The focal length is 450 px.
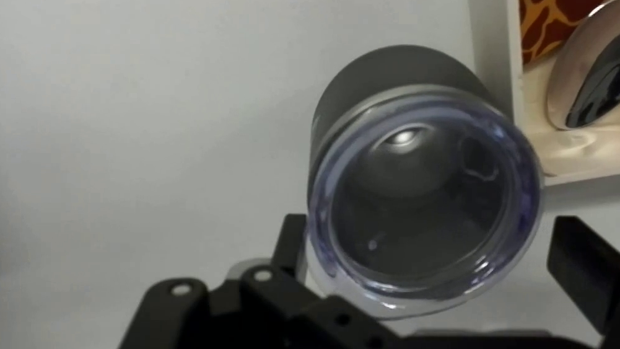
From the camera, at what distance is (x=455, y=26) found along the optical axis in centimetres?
23.6

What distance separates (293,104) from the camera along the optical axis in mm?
261

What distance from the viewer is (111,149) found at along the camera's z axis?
11.11 inches

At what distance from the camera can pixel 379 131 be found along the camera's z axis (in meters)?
0.144

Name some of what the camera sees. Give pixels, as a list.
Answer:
- lid [419, 214]

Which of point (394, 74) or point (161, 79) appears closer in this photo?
point (394, 74)

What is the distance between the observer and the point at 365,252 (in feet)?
0.548

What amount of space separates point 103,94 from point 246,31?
3.61 inches

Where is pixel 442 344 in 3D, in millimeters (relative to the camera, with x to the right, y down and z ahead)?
(26, 34, 89)

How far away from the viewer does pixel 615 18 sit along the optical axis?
21.0 cm

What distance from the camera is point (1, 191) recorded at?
0.300 meters

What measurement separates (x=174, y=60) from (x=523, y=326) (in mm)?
284

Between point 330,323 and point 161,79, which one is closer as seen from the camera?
point 330,323

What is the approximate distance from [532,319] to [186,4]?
0.295 metres

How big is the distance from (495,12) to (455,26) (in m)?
0.046

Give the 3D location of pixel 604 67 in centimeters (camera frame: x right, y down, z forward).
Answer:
(14.9, -5.5, 22.2)

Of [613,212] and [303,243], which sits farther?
[613,212]

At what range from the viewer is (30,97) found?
274mm
